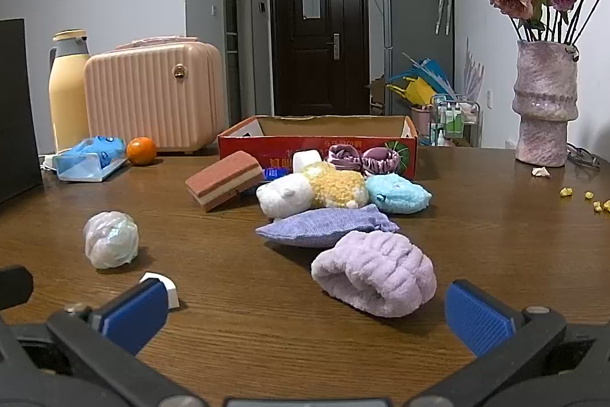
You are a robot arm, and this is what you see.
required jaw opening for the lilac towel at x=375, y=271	8.7 cm
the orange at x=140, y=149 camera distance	81.2 cm
